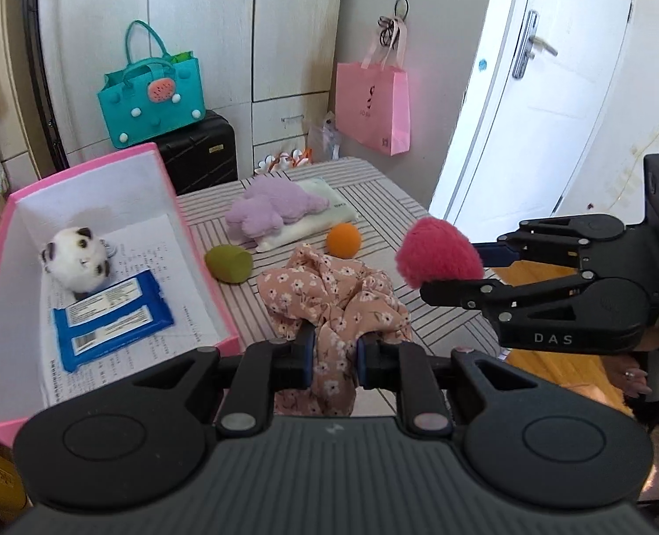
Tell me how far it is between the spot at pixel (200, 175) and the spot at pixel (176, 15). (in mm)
529 mm

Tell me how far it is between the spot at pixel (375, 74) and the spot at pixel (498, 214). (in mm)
710 mm

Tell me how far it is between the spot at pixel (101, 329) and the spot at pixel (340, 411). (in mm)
255 mm

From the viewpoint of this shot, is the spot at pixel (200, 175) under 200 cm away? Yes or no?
Yes

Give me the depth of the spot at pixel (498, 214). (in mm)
1156 mm

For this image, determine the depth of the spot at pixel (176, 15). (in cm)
68 cm

